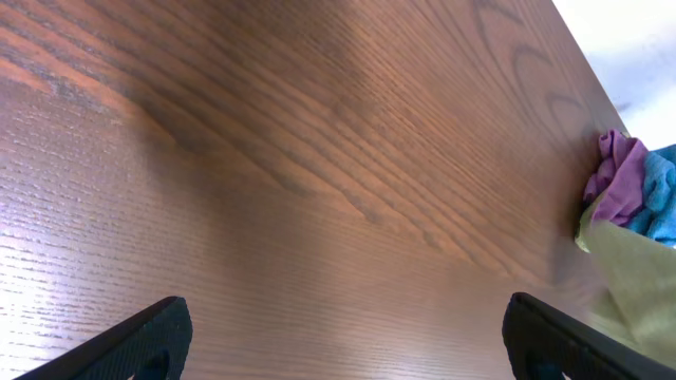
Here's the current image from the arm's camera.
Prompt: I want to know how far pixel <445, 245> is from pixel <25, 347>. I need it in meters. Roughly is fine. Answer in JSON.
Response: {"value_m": 0.34}

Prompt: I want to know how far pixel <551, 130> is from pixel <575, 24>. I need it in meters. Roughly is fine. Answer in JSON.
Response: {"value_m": 0.16}

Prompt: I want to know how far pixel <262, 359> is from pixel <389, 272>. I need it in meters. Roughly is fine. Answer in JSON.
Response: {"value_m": 0.13}

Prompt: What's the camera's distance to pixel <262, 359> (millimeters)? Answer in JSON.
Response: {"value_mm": 257}

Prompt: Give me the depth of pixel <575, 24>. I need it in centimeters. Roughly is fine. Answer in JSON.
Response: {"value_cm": 48}

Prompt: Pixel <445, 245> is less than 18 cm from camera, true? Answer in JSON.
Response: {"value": false}

